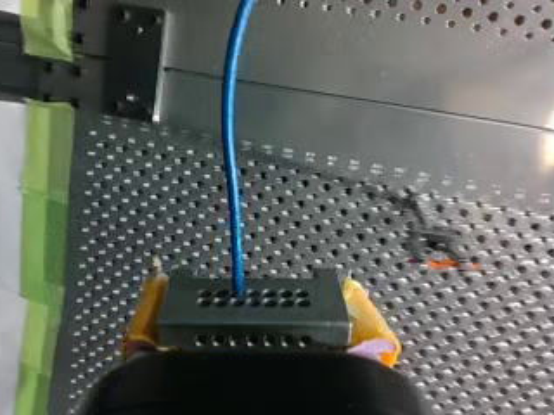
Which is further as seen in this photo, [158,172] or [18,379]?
[18,379]

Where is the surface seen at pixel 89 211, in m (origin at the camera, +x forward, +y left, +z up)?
(0.521, 0.191, -0.004)

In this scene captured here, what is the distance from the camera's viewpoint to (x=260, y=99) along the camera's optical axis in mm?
469

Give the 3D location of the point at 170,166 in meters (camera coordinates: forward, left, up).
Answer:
(0.498, 0.103, 0.039)

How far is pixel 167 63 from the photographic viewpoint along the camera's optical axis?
1.556 feet

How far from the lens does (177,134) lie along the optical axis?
488 millimetres

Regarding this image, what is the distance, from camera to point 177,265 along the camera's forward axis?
520mm

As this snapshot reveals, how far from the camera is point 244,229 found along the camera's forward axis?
1.636 ft

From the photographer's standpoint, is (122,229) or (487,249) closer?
(487,249)

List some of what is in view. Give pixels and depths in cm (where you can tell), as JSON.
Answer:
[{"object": "perforated table", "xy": [482, 363], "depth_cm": 49.5}, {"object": "blue cable", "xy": [232, 147]}, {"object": "connector", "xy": [255, 300]}]

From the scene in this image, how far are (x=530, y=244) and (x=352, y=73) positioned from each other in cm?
21.3

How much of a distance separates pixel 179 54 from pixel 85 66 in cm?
9.2

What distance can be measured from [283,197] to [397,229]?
10.7cm

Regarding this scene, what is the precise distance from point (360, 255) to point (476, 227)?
102mm

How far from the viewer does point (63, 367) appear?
568mm

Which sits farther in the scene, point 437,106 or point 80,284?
point 80,284

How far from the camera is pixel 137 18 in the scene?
465 millimetres

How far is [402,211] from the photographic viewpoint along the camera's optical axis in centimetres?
47.4
